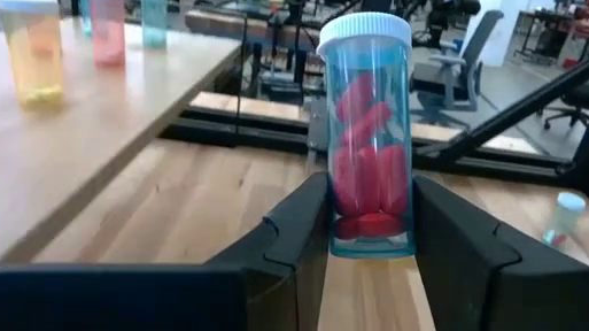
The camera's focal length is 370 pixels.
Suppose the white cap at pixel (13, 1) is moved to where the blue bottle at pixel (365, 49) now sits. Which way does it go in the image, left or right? Right.
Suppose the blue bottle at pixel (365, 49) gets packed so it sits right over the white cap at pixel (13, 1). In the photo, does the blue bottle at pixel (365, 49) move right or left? Left.
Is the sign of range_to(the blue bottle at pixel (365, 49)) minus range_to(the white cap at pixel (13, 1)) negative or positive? Negative.
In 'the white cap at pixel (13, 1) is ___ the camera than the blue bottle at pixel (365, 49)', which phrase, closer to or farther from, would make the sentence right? Farther from.
